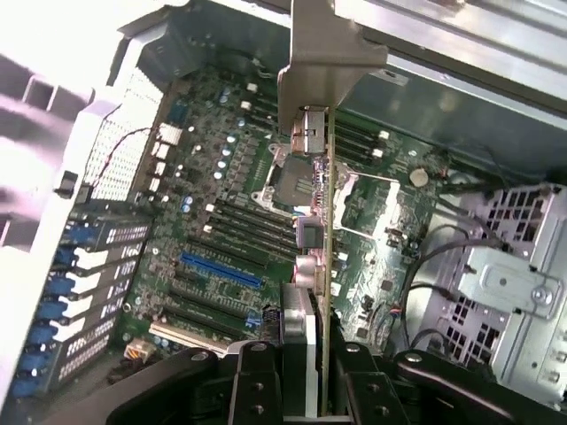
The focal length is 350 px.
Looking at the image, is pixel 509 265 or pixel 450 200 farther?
pixel 450 200

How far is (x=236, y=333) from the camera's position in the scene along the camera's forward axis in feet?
1.243

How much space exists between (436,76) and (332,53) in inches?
7.09

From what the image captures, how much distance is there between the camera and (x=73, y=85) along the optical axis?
396 mm

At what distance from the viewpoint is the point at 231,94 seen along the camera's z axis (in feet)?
1.243

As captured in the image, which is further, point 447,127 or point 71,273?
point 447,127

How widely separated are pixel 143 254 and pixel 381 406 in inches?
13.88

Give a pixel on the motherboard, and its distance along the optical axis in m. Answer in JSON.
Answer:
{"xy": [221, 176], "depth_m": 0.376}

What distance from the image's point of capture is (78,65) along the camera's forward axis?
0.398 m

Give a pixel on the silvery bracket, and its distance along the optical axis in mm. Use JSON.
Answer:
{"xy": [330, 54], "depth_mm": 87}

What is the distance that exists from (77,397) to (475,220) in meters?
0.430

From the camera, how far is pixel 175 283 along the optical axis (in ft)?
1.249

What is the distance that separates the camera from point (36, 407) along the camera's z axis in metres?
0.265

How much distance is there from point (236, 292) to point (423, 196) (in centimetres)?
23.1

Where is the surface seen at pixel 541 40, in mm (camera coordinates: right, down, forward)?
(301, -205, 401)

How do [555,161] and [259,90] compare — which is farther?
[259,90]

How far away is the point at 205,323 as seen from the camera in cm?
37.7

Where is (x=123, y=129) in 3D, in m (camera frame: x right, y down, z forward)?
(-0.133, -0.073, 0.289)

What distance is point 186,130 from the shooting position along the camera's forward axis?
1.238 ft
